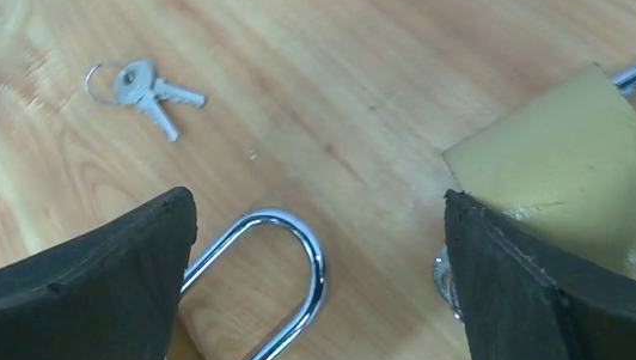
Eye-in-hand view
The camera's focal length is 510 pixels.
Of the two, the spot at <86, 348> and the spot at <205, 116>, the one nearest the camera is the spot at <86, 348>.
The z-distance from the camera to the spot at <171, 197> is 14 cm.
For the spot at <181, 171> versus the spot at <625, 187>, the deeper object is the spot at <181, 171>.
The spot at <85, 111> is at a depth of 23 cm.
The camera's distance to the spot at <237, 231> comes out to 19 cm.
